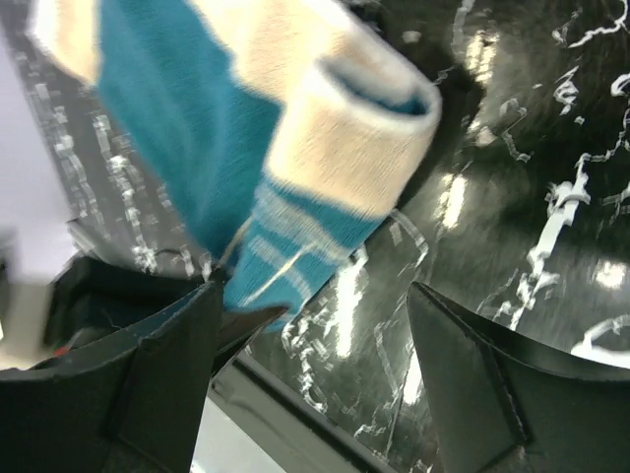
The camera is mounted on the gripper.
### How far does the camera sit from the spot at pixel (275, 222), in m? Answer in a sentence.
The spot at pixel (275, 222) has a depth from the camera of 0.174 m.

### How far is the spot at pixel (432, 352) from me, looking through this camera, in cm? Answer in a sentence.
The range from the camera to the spot at pixel (432, 352) is 12.0 cm.

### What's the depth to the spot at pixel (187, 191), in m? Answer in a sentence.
The estimated depth of the spot at pixel (187, 191) from the camera is 0.274 m.

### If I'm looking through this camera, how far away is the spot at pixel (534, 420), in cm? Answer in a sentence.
The spot at pixel (534, 420) sits 6.4 cm from the camera.

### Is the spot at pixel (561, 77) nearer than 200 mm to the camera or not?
Yep.

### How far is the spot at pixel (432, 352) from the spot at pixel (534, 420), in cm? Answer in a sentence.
The spot at pixel (534, 420) lies at a distance from the spot at pixel (432, 352) of about 5.6 cm.

